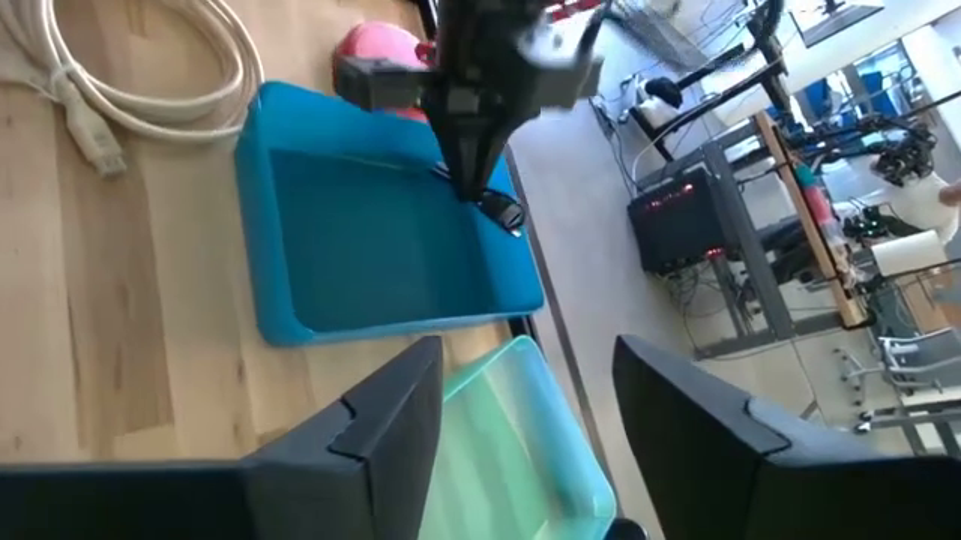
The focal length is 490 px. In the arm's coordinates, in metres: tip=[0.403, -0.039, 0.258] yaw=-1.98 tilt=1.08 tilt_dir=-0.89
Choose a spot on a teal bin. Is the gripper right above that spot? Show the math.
Teal bin: pixel (518, 482)
Going straight down, the gripper lands at: (206, 479)
Gap right in the picture: about 0.269 m
Gap up in the picture: about 0.023 m
Picture right, in the arm's axes = (cos(yaw), sin(yaw)) = (cos(-1.98), sin(-1.98)) = (-0.398, -0.917)
Picture up, in the arm's axes = (-sin(yaw), cos(yaw)) = (0.917, -0.398)
Move = gap right * picture right + gap up * picture up = 0.269 * (-0.398, -0.917) + 0.023 * (0.917, -0.398) = (-0.086, -0.256) m
Target = tip + move = (0.403, -0.039) + (-0.086, -0.256) = (0.317, -0.295) m
Length of the move = sqrt((-0.086)^2 + (-0.256)^2) = 0.270 m
Lined up (within 0.02 m)? 0.270 >= 0.02, so no
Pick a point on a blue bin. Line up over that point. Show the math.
Blue bin: pixel (382, 260)
Going straight down, the gripper lands at: (206, 479)
Gap right in the picture: about 0.093 m
Gap up in the picture: about 0.193 m
Picture right, in the arm's axes = (cos(yaw), sin(yaw)) = (cos(-1.98), sin(-1.98)) = (-0.398, -0.917)
Picture up, in the arm's axes = (-sin(yaw), cos(yaw)) = (0.917, -0.398)
Move = gap right * picture right + gap up * picture up = 0.093 * (-0.398, -0.917) + 0.193 * (0.917, -0.398) = (0.140, -0.162) m
Target = tip + move = (0.403, -0.039) + (0.140, -0.162) = (0.543, -0.201) m
Length of the move = sqrt(0.140^2 + (-0.162)^2) = 0.214 m
Lined up before the move (within 0.02 m)? 0.214 >= 0.02, so no
